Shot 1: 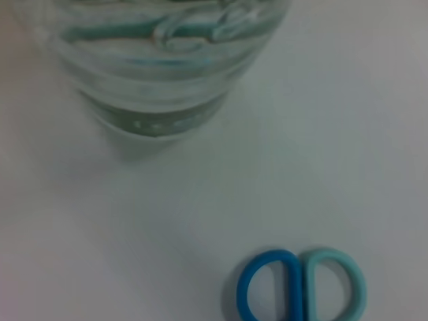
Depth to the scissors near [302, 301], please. Around 0.20 m.
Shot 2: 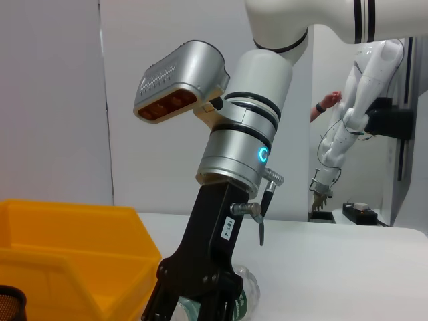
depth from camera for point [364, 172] Its depth is about 2.49 m.
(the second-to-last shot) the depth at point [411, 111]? 0.21 m, roughly.
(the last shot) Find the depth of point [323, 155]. It's about 1.97 m away.
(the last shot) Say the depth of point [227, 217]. Maybe 0.34 m.
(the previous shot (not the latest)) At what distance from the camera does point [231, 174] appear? About 0.20 m.
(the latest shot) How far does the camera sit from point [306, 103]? Maybe 0.75 m.
